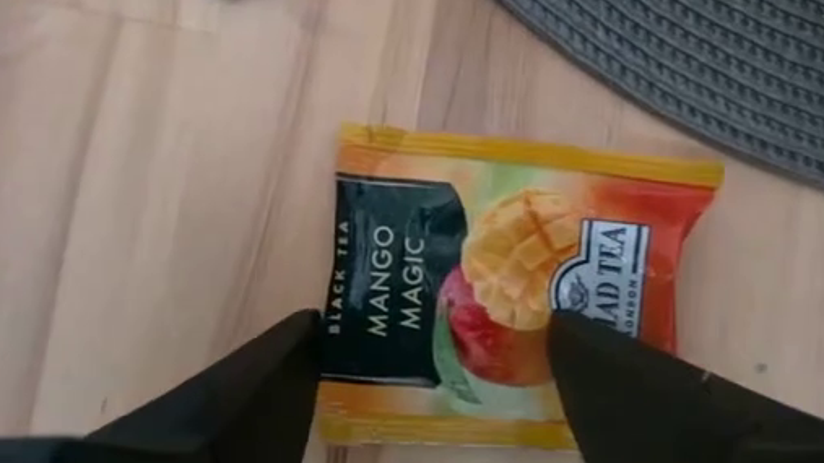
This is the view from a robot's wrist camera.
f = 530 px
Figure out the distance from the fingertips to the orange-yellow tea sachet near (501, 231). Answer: 3.1 cm
